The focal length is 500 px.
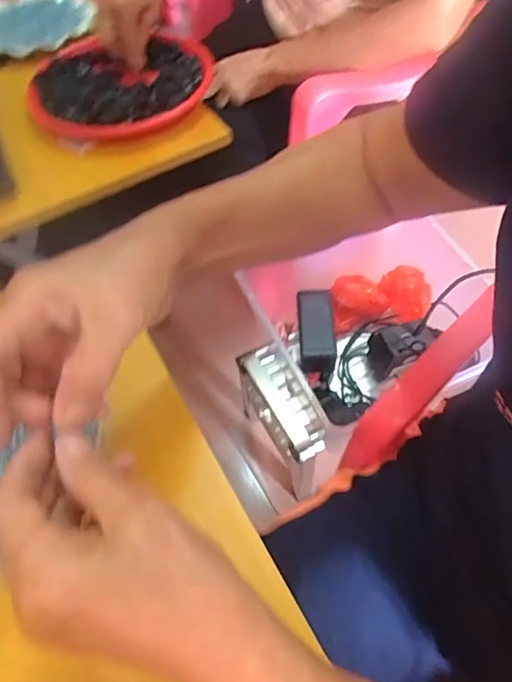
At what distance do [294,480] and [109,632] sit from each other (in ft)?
2.384

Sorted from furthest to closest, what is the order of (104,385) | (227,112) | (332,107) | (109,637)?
(227,112)
(332,107)
(104,385)
(109,637)

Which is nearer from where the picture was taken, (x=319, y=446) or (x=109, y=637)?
(x=109, y=637)

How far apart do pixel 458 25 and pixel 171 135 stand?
412 millimetres

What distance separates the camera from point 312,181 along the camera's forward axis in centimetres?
36.5

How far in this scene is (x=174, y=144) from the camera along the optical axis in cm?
60.8

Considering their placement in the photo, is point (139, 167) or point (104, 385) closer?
point (104, 385)

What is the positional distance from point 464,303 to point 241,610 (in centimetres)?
62.1

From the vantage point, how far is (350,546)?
39.7 centimetres

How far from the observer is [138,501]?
21.8 cm

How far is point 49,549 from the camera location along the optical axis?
19.5 cm

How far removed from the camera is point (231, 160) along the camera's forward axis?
79.9cm

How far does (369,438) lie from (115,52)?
0.617 meters

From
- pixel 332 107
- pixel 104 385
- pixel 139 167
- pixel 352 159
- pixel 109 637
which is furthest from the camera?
pixel 332 107

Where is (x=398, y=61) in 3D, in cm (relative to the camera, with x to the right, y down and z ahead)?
(19.4, -38.2, 68.7)

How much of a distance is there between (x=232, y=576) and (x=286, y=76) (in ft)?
2.413

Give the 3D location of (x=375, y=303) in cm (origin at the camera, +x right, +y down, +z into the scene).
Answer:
(18.2, -5.8, 77.1)

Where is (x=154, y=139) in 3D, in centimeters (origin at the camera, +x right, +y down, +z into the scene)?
(-12.2, -24.2, 60.4)

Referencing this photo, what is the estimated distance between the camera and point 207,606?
0.639 feet

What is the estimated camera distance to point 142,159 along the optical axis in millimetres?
597

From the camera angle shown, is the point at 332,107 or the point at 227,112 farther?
the point at 227,112

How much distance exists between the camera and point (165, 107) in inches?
23.97

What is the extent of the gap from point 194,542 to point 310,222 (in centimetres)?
24.3
